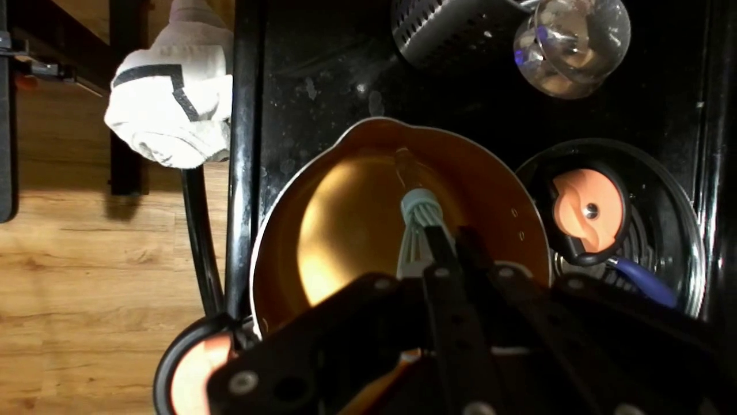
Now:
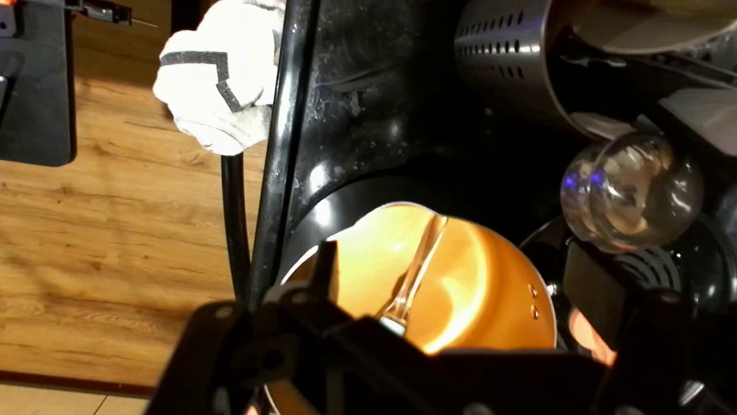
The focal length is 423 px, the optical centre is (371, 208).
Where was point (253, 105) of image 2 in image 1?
[210, 118]
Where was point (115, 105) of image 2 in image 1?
[51, 214]
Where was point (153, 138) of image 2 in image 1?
[94, 242]
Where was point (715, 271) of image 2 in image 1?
[667, 207]
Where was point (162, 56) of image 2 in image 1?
[115, 79]
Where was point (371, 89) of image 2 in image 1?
[323, 73]
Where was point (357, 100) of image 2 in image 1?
[312, 84]
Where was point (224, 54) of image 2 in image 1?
[178, 66]
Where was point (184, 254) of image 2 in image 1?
[136, 367]
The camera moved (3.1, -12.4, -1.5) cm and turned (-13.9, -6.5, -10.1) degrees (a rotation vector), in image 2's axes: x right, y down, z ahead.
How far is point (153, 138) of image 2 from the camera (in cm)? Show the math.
Same point in image 1: (94, 242)
Lens distortion: small
Without the rotation = (94, 242) rotated by (13.9, 6.5, 10.1) degrees = (160, 97)
Parallax in y = 97 - 138 = -41 px
Pixels from centre = 97 - 208 = -111 px
Depth = (focal length * move down - pixels from centre * move ahead) / parallax = (423 * (-12.4) - (-111) * (-1.5)) / (-41) = (-5245.2 - 166.5) / (-41) = -5411.7 / (-41) = 132.0 cm
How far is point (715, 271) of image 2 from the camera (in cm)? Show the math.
Same point in image 1: (667, 207)
Lens distortion: small
Without the rotation = (667, 207) rotated by (13.9, 6.5, 10.1) degrees = (755, 161)
Parallax in y = 161 - 271 = -110 px
Pixels from centre = 161 - 208 = -47 px
Depth = (focal length * move down - pixels from centre * move ahead) / parallax = (423 * (-12.4) - (-47) * (-1.5)) / (-110) = (-5245.2 - 70.5) / (-110) = -5315.7 / (-110) = 48.3 cm
